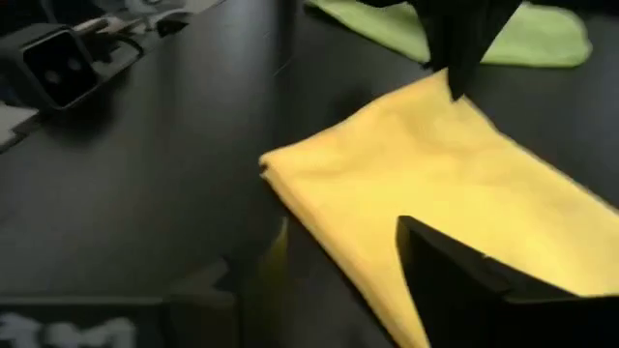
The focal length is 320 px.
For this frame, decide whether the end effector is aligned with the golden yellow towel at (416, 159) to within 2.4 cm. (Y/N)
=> N
